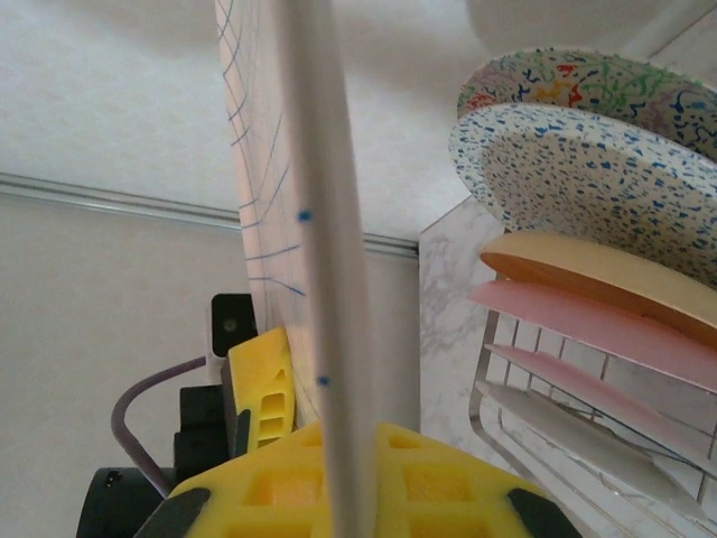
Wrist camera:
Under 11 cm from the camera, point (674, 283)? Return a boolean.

false

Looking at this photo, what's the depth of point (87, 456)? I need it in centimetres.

~69.2 cm

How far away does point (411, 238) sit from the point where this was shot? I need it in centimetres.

~96.7 cm

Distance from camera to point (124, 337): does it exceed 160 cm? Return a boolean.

false

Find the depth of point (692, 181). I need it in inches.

~9.3 in

